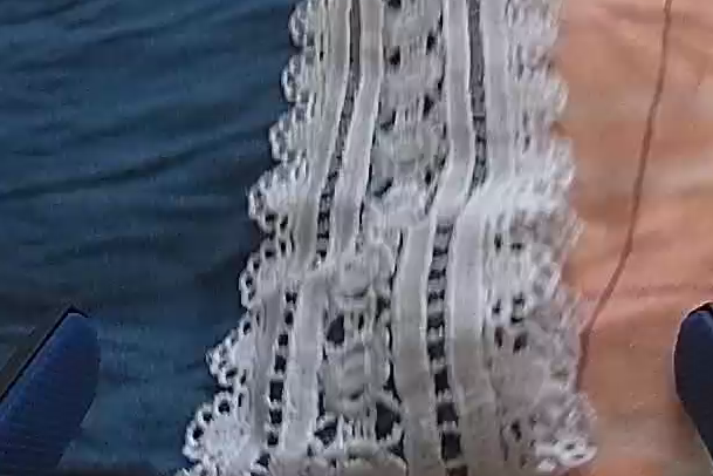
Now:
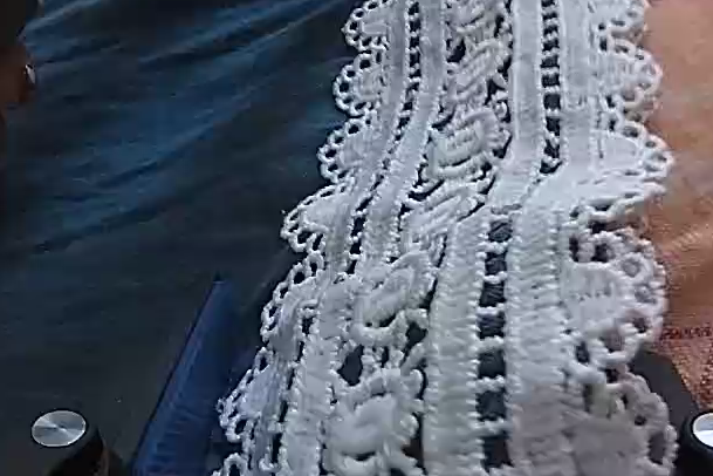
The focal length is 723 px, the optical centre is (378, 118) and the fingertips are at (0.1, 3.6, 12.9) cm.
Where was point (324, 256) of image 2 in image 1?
[292, 237]
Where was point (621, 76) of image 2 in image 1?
[534, 98]
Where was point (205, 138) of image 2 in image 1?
[160, 110]
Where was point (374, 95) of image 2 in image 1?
[317, 89]
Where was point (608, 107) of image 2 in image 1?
[524, 126]
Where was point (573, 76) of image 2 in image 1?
[495, 97]
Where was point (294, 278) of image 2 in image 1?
[265, 253]
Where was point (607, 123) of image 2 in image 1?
[523, 141]
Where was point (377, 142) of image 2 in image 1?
[323, 133]
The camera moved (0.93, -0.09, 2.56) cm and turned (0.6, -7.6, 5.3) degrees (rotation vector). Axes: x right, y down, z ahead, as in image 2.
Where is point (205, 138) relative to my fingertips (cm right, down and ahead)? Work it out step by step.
Same point in image 1: (160, 110)
Lens distortion: small
Without the rotation = (160, 110) rotated by (-0.6, 7.6, -5.3) degrees = (262, 133)
Shift in x = 262 - 205 = 57 px
Pixels from centre = 262 - 378 = -116 px
Depth = (focal length * move right - pixels from centre * move ahead) / shift = (723 * 0.93 - (-116) * 2.56) / 57 = (672.39 - (-296.96)) / 57 = 969.35 / 57 = 17.0 cm
Right of the camera = (x - centre x) * depth / focal length = (205 - 378) * 17.0 / 723 = -4.1 cm
Down from the camera = (y - centre y) * depth / focal length = (138 - 118) * 17.0 / 723 = 0.5 cm
From the fingertips = (right, down, depth) - fingertips = (-4.1, 0.5, 17.0) - (0.1, 3.6, 12.9) = (-4.2, -3.1, 4.1) cm
Would closing now pinch that exact spot? no
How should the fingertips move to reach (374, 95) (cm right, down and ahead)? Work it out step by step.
Same point in image 1: (317, 89)
Lens distortion: small
Without the rotation = (317, 89) rotated by (-0.6, 7.6, -5.3) degrees = (411, 98)
Shift in x = 411 - 374 = 37 px
Pixels from centre = 411 - 378 = 33 px
Depth = (focal length * move right - pixels from centre * move ahead) / shift = (723 * 0.93 - 33 * 2.56) / 37 = (672.39 - 84.48) / 37 = 587.91 / 37 = 15.9 cm
Right of the camera = (x - centre x) * depth / focal length = (374 - 378) * 15.9 / 723 = -0.1 cm
Down from the camera = (y - centre y) * depth / focal length = (95 - 118) * 15.9 / 723 = -0.5 cm
From the fingertips = (right, down, depth) - fingertips = (-0.1, -0.5, 15.9) - (0.1, 3.6, 12.9) = (-0.2, -4.1, 3.0) cm
Would closing now pinch that exact spot? no
